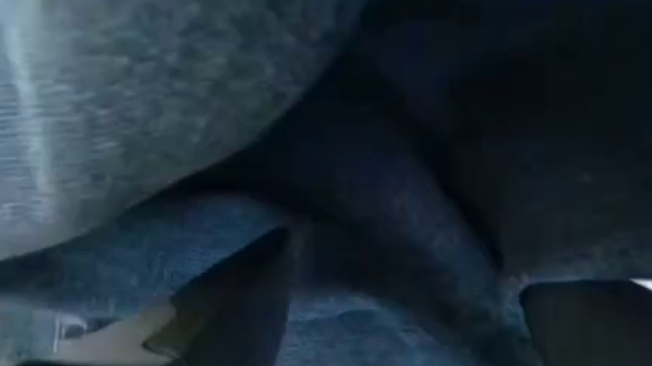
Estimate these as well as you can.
farther one between pixel <622, 319> and pixel <392, 158> = pixel <392, 158>
the dark garment @ <391, 236> camera depth (cm) = 11.3
estimated depth of pixel <444, 141> (cm) = 11.1
closest to lens, pixel <221, 322> or pixel <492, 254> = pixel <221, 322>
estimated 3D distance, the dark garment @ <391, 236> to pixel <309, 363> (cm) = 3.8
